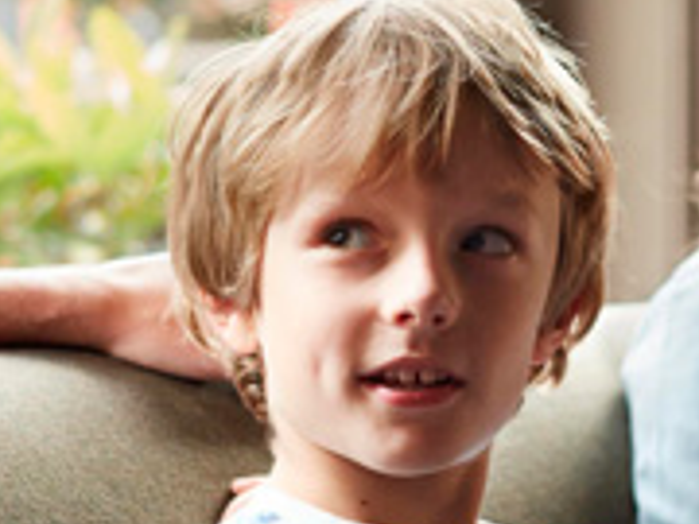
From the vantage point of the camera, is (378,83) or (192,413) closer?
(378,83)

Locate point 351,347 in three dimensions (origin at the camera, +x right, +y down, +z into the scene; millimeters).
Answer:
(1, 46, 1233)

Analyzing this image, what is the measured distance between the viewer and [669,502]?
1.73 metres

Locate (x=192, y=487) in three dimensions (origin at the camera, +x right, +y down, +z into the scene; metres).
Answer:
(-0.10, 0.14, 1.46)

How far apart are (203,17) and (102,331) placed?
170 cm

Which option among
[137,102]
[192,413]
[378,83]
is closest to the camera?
[378,83]

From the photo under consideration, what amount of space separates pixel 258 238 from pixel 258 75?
3.9 inches

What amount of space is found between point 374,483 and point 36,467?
8.5 inches

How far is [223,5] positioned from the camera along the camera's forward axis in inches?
125

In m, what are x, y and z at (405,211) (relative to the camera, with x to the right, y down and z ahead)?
(0.03, -0.03, 1.24)

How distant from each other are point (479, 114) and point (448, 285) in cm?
10

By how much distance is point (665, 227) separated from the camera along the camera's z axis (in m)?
2.50

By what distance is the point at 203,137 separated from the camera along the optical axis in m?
1.32

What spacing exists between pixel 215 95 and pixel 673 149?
1.25 metres

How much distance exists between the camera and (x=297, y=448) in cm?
129

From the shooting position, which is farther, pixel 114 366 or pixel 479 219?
pixel 114 366

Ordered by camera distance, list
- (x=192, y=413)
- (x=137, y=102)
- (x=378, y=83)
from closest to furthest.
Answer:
(x=378, y=83) → (x=192, y=413) → (x=137, y=102)

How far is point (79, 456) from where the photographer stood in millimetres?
1400

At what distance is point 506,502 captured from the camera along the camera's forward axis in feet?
5.38

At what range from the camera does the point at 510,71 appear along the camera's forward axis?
4.25ft

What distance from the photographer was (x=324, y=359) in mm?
1241

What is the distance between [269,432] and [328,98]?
1.24 feet
